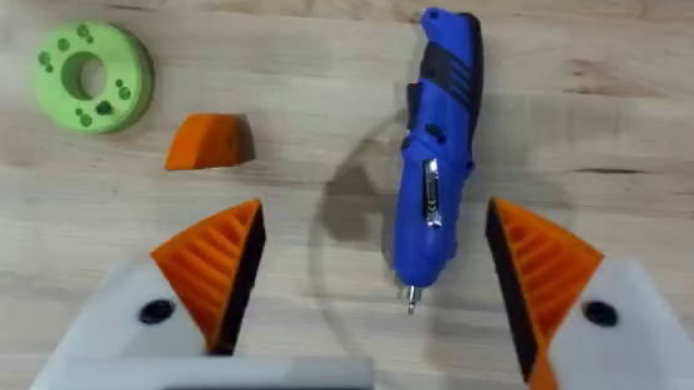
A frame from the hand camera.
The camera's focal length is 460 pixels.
Q: What distance is pixel (29, 150) from the camera at? Report lengths in metres.
A: 0.398 metres
Q: What is the distance between the camera and pixel (72, 109)? Report lengths in metres.
A: 0.369 metres
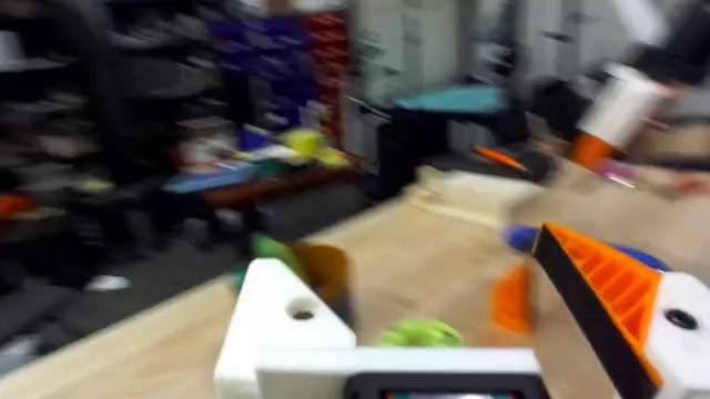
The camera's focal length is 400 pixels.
Q: What distance is pixel (321, 31) from the camera at? Report lengths in metres.
A: 3.487 metres
Q: What is the distance between the camera and pixel (26, 225)? Report lengths in metres.
A: 2.425 metres
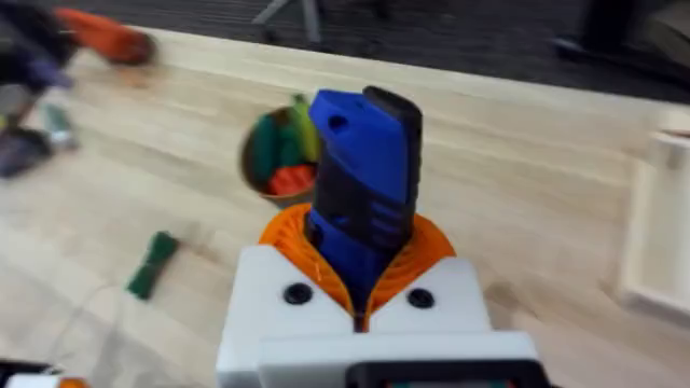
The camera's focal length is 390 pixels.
Q: What distance is pixel (482, 42) from the camera at? Report lengths in metres.
A: 1.625 metres
Q: What is the distance between the camera and pixel (660, 265)? Report lengths in metres.
A: 0.405 metres
